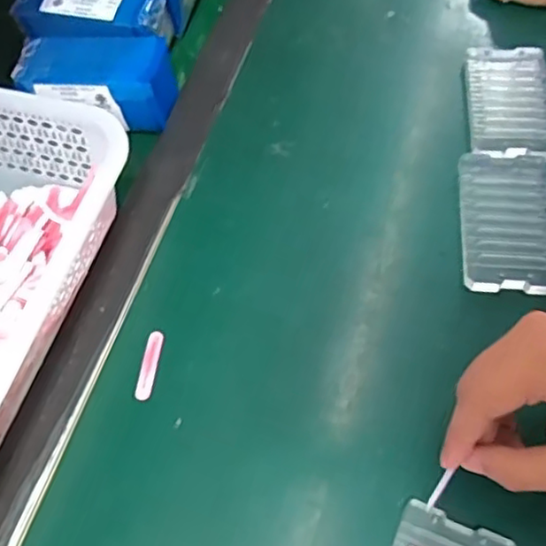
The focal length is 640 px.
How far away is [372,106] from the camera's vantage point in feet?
1.855

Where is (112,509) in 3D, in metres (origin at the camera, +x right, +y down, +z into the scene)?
(-0.102, 0.151, 0.409)

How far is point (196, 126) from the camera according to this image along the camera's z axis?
599mm

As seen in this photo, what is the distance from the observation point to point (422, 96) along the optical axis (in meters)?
0.567

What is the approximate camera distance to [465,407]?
1.077 feet

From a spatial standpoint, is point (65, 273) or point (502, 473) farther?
point (65, 273)

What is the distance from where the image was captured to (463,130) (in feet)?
1.783

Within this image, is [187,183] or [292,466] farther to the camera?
[187,183]

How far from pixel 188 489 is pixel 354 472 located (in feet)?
0.352

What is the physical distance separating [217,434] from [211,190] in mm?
211

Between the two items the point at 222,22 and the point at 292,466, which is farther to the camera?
the point at 222,22

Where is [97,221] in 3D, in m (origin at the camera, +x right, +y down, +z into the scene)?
(-0.134, -0.039, 0.500)

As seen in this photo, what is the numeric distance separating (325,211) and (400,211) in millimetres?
60

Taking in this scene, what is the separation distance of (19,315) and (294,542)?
9.42 inches

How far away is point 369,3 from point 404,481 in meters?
0.464

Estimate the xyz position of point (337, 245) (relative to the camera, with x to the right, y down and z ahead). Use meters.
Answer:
(0.051, -0.021, 0.503)

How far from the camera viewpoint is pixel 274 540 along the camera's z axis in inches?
15.70

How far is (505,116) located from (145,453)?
0.399 metres

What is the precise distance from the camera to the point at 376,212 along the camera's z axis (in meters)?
0.518

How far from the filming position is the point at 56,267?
479mm

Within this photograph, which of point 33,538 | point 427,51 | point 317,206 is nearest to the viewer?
point 33,538

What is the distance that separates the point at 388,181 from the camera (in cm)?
52.9

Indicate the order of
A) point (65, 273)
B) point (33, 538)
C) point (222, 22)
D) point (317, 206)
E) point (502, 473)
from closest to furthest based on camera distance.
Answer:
point (502, 473) → point (33, 538) → point (65, 273) → point (317, 206) → point (222, 22)
